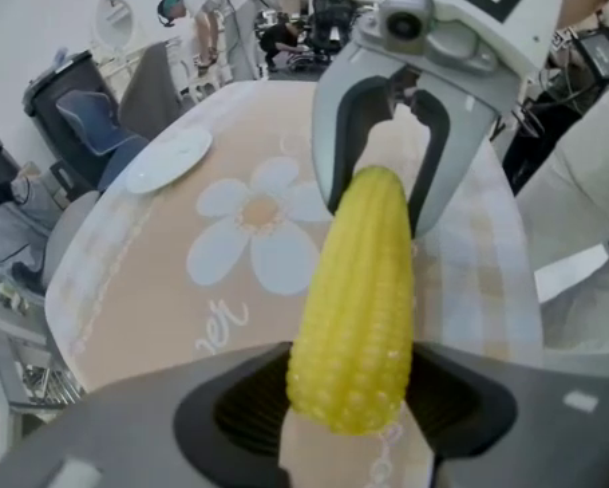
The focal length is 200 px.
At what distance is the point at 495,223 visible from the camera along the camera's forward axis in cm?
17.5

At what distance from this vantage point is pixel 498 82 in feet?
0.190

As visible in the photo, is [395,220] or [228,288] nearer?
[395,220]

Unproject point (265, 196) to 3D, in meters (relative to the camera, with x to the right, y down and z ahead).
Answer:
(-0.044, -0.053, 0.225)

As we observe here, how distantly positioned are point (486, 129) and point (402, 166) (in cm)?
17.4

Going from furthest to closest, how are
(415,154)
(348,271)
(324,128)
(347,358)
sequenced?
(415,154)
(324,128)
(348,271)
(347,358)

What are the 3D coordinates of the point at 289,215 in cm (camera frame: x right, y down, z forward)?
(-1.5, -3.0, 20.8)

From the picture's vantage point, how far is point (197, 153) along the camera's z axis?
0.280 meters

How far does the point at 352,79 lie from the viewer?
3.67 inches

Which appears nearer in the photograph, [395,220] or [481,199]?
[395,220]

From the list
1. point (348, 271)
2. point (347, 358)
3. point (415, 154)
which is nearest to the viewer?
point (347, 358)

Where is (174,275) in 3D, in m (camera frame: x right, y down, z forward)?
(-0.128, 0.030, 0.185)

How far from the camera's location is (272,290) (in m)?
0.169

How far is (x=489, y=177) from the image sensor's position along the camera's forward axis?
215 mm

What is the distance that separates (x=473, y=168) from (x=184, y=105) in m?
3.211

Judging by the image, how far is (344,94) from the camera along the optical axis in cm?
9.9

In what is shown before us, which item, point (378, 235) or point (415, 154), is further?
point (415, 154)

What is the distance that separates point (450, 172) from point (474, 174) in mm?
225

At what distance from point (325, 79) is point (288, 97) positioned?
34.4cm

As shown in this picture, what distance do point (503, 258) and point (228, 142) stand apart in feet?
1.320

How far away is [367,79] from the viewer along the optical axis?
0.302 feet

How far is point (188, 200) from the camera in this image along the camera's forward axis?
23.6 cm
